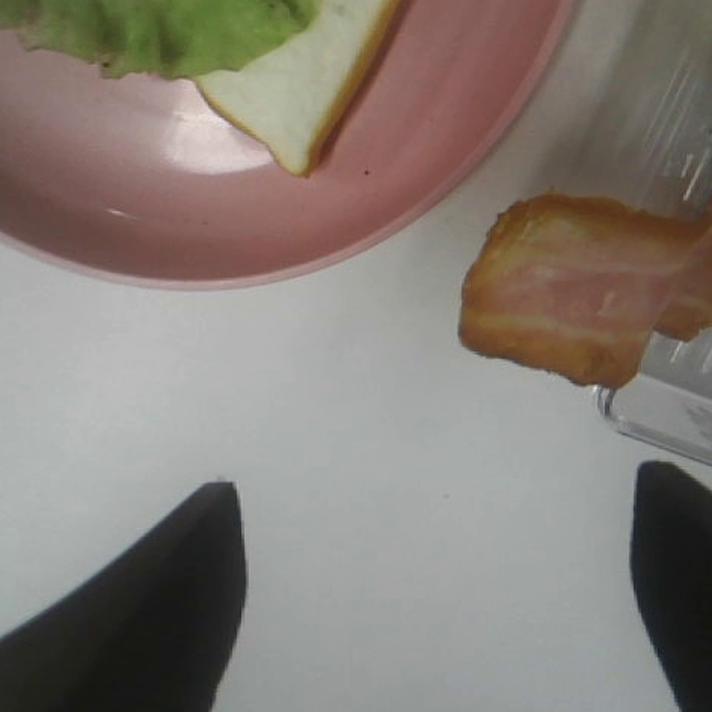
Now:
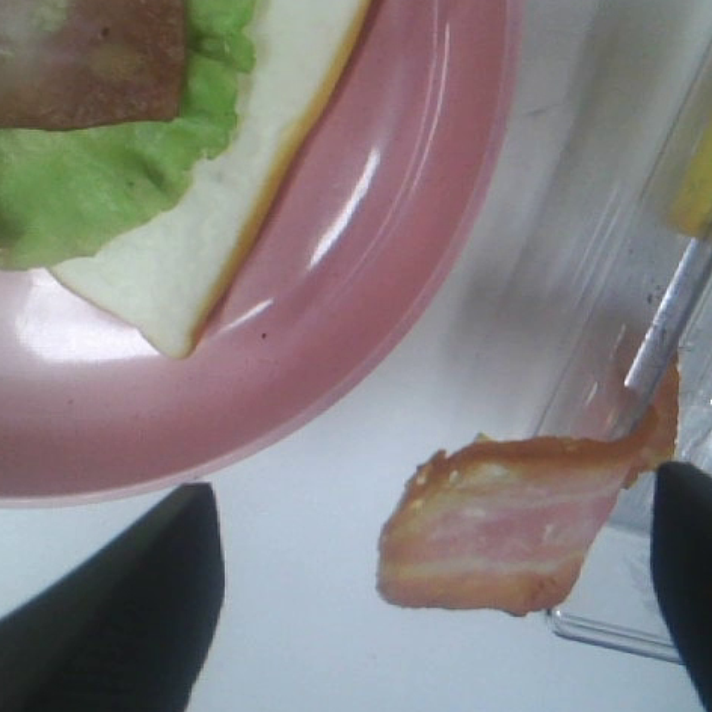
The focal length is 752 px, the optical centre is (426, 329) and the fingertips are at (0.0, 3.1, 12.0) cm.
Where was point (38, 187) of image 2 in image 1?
[199, 10]
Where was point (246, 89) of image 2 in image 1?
out of view
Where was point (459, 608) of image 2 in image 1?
[527, 365]
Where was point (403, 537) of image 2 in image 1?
[482, 286]
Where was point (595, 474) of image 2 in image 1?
[652, 247]
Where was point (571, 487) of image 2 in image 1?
[630, 257]
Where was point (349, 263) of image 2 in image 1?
[441, 108]
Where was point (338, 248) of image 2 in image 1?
[433, 94]
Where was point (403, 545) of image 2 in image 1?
[482, 293]
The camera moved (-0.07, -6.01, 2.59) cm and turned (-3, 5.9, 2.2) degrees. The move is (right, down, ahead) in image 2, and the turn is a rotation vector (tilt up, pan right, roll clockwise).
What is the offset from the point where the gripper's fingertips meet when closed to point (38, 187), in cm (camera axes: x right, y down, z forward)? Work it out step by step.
Same point in image 1: (199, 10)
Lens distortion: small
With the camera's turn undone = (199, 10) rotated by (3, -5.9, -2.2) degrees = (91, -40)
Parallax in y = -40 - 187 = -227 px
Pixels from centre = -40 - 329 = -369 px
Depth = (focal length × move down - pixels from centre × move ahead) / parallax = (752 × (-6.01) - (-369) × 2.59) / (-227) = (-4519.52 - (-955.71)) / (-227) = -3563.81 / (-227) = 15.7 cm
Right of the camera = (x - centre x) × depth / focal length = (38 - 426) × 15.7 / 752 = -8.1 cm
Down from the camera = (y - centre y) × depth / focal length = (187 - 329) × 15.7 / 752 = -3.0 cm
From the fingertips = (right, down, depth) - fingertips = (-8.1, -3.0, 15.7) - (0.0, 3.1, 12.0) = (-8.1, -6.1, 3.7) cm
Between the fingers? no
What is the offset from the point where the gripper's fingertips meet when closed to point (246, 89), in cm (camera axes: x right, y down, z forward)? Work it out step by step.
Same point in image 1: out of view, so can't triangulate
Depth by eye ≈ 16.1 cm
Right of the camera = (x - centre x) × depth / focal length = (246 - 426) × 16.1 / 752 = -3.9 cm
Down from the camera = (y - centre y) × depth / focal length = (89 - 329) × 16.1 / 752 = -5.1 cm
From the fingertips = (right, down, depth) - fingertips = (-3.9, -5.1, 16.1) - (0.0, 3.1, 12.0) = (-3.9, -8.2, 4.1) cm
Between the fingers? no
